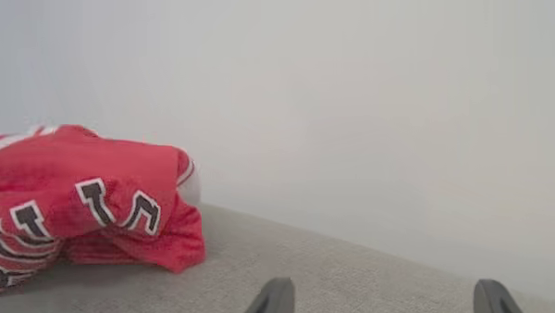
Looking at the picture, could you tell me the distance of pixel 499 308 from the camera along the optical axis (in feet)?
0.269

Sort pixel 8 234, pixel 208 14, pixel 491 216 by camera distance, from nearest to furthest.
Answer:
pixel 8 234, pixel 491 216, pixel 208 14

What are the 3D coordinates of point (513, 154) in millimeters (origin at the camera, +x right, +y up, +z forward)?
(203, 4, 368)

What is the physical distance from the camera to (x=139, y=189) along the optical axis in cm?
29.0

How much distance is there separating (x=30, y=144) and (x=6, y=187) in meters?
0.028

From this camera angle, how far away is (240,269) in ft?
1.021

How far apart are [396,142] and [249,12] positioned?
206mm

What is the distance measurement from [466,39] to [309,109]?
0.593 feet

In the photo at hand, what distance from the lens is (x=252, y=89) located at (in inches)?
21.14

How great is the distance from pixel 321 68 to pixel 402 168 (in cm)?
12.9

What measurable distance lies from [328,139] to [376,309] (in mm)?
262

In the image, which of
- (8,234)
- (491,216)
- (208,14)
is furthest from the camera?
(208,14)

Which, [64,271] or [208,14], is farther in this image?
[208,14]

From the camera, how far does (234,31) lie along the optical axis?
0.529 m

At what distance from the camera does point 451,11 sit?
0.375 m

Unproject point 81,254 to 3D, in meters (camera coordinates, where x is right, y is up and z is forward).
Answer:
(-0.130, -0.067, 0.336)

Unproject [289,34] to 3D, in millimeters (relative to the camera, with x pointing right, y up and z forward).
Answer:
(14, 122, 486)

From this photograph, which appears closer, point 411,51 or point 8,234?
point 8,234

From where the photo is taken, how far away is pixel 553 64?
1.092 ft

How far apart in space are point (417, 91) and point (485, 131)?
7.2 centimetres

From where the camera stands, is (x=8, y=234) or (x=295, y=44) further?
(x=295, y=44)

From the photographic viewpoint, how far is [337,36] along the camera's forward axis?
0.451 m

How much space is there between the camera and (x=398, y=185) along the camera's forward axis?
0.450 metres
